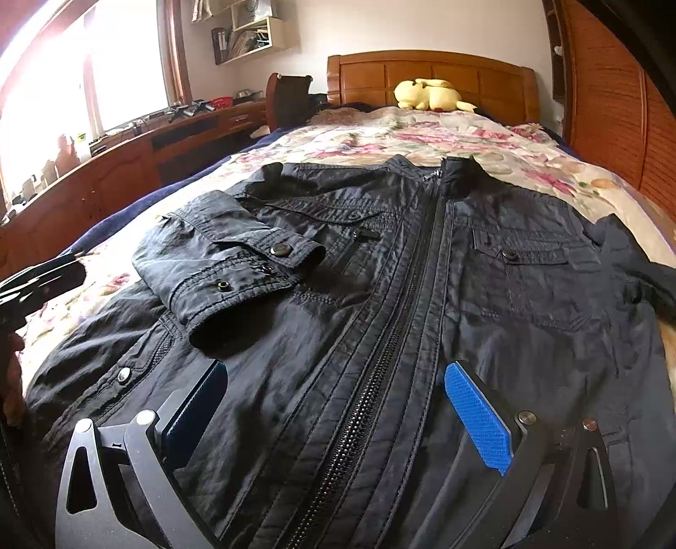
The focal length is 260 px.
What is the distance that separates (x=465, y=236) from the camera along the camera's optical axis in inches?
9.67

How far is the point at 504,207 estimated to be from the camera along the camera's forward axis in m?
0.283

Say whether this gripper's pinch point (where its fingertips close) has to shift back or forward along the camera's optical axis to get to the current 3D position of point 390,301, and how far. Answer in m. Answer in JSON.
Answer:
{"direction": "forward", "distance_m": 0.052}

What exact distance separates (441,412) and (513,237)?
0.721 feet

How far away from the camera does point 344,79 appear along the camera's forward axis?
4.491 ft

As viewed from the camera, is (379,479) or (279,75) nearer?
(379,479)

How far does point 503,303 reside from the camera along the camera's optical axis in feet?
0.552

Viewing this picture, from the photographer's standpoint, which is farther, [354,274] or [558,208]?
[558,208]

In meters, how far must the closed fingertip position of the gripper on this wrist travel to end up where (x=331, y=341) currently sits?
0.024

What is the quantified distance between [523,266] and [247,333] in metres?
0.239

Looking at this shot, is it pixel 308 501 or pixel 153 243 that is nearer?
pixel 308 501

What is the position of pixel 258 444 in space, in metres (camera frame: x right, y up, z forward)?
(-0.037, -0.071, 0.099)

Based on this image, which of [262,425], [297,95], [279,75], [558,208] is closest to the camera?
[262,425]

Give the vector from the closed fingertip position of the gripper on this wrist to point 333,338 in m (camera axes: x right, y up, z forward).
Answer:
(-0.005, 0.006, 0.025)

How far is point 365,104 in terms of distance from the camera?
1323 mm

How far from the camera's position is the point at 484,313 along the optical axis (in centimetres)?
16.3

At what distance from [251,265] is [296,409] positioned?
0.398 ft

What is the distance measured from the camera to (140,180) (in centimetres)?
89.2

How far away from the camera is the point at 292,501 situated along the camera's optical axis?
3.08 inches

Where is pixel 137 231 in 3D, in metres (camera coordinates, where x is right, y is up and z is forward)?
(-0.407, 0.112, 0.404)

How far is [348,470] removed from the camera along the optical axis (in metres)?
0.090

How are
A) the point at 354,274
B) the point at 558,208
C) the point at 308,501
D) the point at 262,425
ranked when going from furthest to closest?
1. the point at 558,208
2. the point at 354,274
3. the point at 262,425
4. the point at 308,501

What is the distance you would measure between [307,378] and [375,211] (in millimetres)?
218

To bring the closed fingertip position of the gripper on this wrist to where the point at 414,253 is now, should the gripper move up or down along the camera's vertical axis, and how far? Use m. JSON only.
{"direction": "up", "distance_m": 0.067}

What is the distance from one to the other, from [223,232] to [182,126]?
1325 mm

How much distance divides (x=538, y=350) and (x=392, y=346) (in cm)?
10.0

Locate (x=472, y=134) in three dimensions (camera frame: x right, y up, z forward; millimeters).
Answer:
(550, 630, 845)
